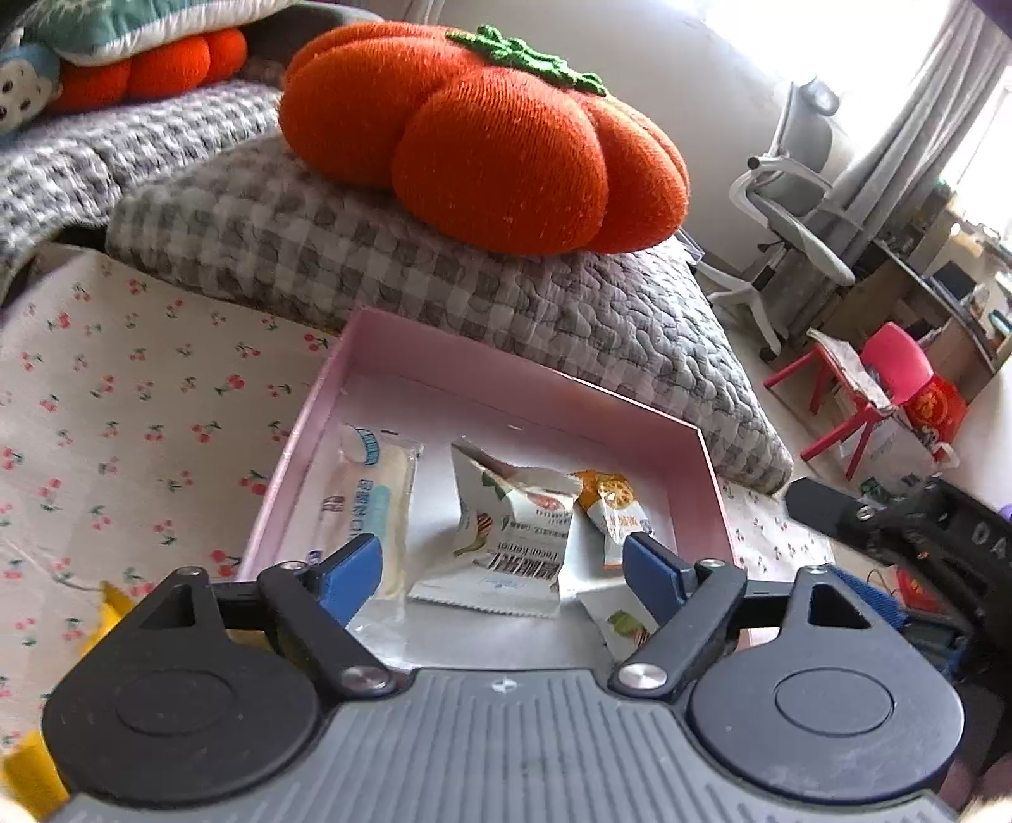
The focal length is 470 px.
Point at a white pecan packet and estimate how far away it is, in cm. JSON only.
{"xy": [513, 539], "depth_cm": 20.2}
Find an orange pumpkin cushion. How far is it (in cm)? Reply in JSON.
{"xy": [481, 137], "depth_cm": 23.7}
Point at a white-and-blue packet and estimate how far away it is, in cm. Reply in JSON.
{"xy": [374, 501], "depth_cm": 21.4}
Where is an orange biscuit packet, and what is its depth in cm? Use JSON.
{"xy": [611, 510], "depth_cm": 27.9}
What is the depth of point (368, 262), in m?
0.29
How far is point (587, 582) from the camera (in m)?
0.26
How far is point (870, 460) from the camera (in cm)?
125.6
